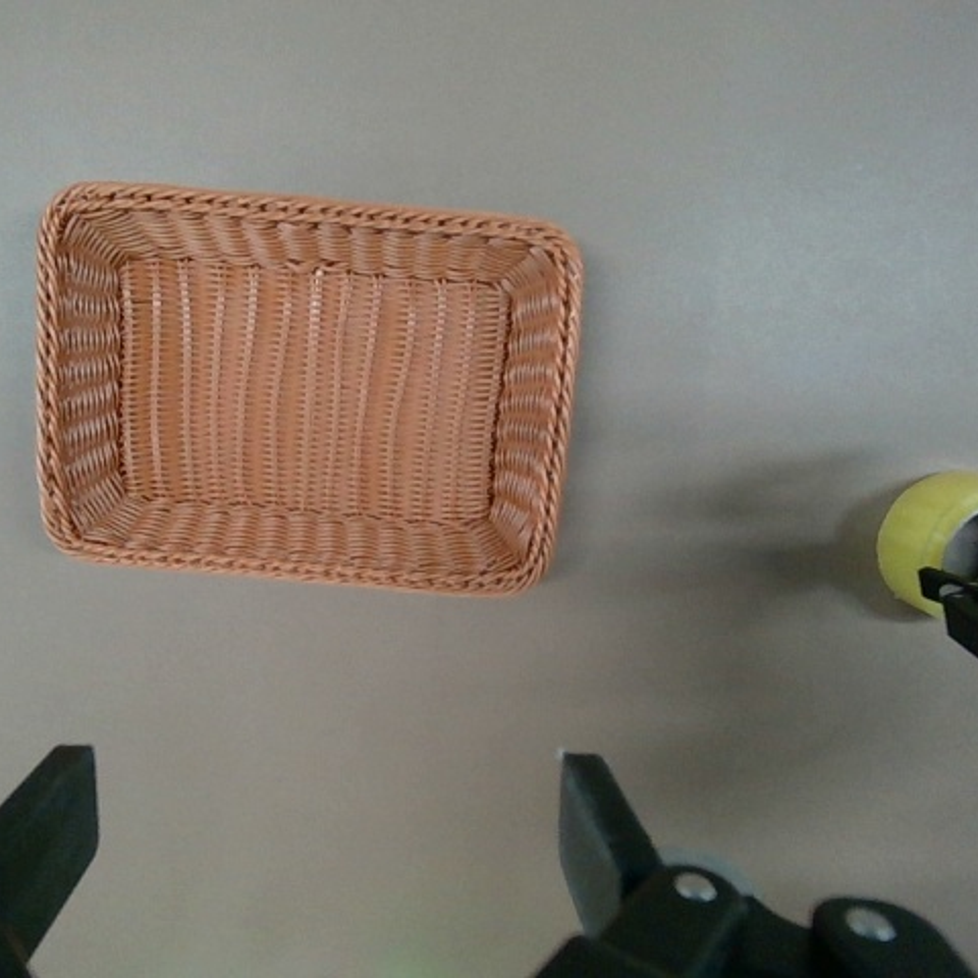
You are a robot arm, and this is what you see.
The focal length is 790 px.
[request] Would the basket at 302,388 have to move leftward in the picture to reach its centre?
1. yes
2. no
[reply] 2. no
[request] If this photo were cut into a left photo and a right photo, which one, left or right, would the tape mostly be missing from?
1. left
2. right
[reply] 1. left
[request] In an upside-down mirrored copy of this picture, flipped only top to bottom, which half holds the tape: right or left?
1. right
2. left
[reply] 1. right
